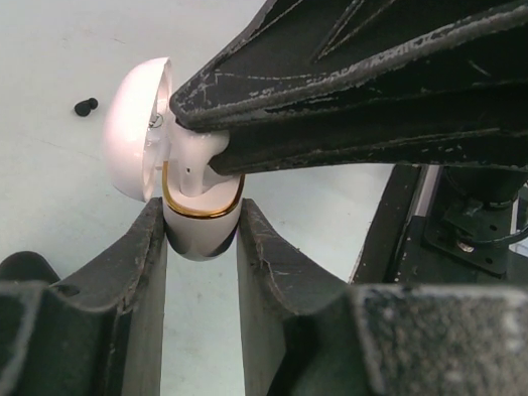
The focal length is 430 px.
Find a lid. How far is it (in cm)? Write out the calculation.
Location: (134, 138)
Opposite edges: (103, 126), (164, 129)
Span in pixels = sqrt((164 - 103)**2 + (129 - 126)**2) = 61 px
Actual span ~ 1.6 cm
Distance from the camera = focal length * actual span / span in pixels = 430 * 1.6 / 61 = 11.3 cm
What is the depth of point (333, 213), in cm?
41.0
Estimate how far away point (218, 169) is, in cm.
11.2
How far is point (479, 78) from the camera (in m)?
0.073
